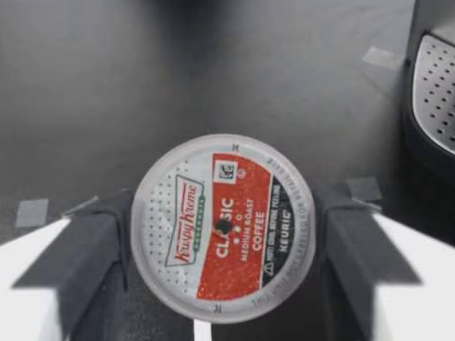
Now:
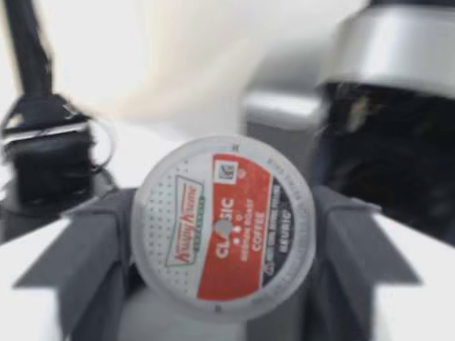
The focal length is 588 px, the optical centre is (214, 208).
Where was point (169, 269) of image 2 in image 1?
moved
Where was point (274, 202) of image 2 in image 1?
moved
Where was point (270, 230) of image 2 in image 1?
moved
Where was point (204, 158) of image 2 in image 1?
moved
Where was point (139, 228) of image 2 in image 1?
moved
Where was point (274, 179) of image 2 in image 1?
moved
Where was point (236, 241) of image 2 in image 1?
moved
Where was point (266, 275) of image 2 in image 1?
moved
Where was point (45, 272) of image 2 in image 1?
on the gripper
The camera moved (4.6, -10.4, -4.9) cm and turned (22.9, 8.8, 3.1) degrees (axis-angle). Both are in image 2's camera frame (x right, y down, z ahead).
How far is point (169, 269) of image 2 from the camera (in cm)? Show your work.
Match in image 1: it moved, so can't triangulate
Estimated depth ≈ 11.9 cm
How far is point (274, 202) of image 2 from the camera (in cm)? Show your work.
Match in image 1: it moved, so can't triangulate
Estimated depth ≈ 11.8 cm
